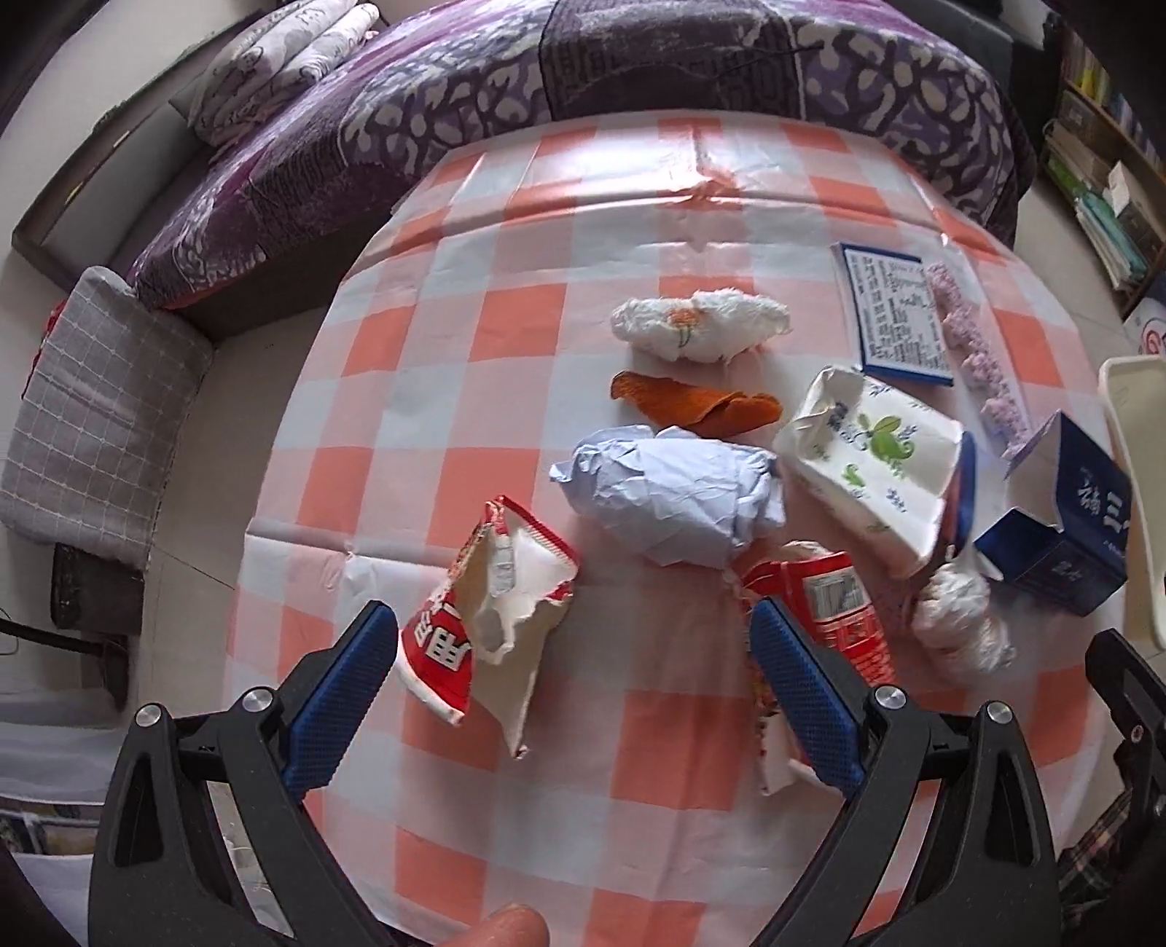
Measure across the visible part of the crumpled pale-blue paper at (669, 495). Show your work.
Physical size ≈ 8.7 cm
Endpoints: (562, 489), (782, 503)
Size in the image = √((782 − 562)² + (503 − 489)²) = 220 px
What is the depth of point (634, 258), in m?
0.254
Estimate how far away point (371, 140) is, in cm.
40.2
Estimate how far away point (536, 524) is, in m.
0.212
